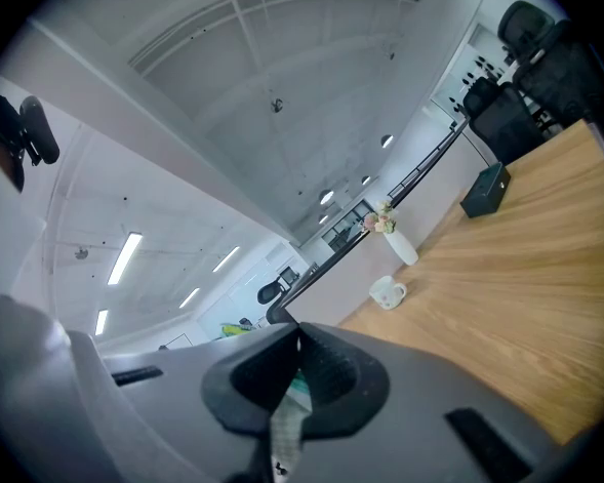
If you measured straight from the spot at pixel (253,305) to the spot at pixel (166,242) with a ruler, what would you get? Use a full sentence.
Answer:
The segment joining the spot at pixel (253,305) and the spot at pixel (166,242) has a length of 3.29 meters.
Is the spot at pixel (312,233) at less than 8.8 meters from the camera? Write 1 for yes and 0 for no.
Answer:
1
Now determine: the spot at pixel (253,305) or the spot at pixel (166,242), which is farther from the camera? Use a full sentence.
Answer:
Of the spot at pixel (253,305) and the spot at pixel (166,242), the more remote from the camera is the spot at pixel (253,305).
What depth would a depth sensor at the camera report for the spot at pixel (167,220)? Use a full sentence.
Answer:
The distance from the camera to the spot at pixel (167,220) is 2.71 meters.
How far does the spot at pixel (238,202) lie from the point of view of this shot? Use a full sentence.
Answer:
From the viewpoint of this photo, the spot at pixel (238,202) is 1.76 meters away.
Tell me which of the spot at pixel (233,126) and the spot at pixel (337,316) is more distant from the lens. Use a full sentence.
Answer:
Of the spot at pixel (233,126) and the spot at pixel (337,316), the one sitting further away is the spot at pixel (233,126).
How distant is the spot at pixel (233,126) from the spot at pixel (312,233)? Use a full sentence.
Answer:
The spot at pixel (312,233) and the spot at pixel (233,126) are 4.06 meters apart.
